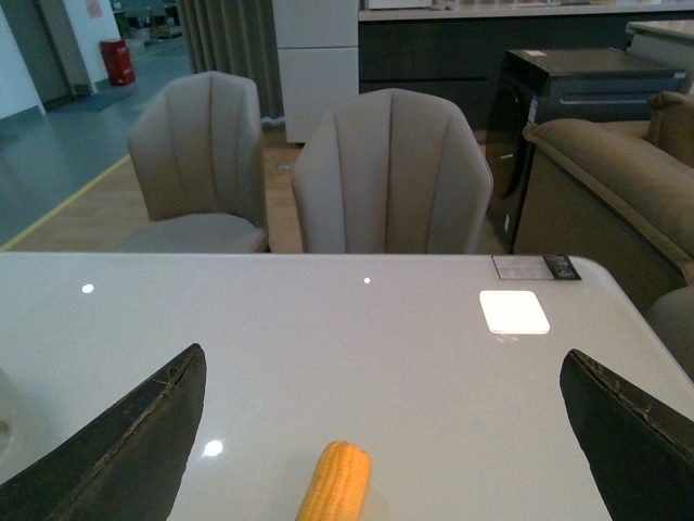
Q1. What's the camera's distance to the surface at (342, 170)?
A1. ~103.7 centimeters

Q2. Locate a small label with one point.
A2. (535, 267)

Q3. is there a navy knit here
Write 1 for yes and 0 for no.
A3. 0

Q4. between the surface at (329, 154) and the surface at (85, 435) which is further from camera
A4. The surface at (329, 154)

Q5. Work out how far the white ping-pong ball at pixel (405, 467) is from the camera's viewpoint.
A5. Not in view

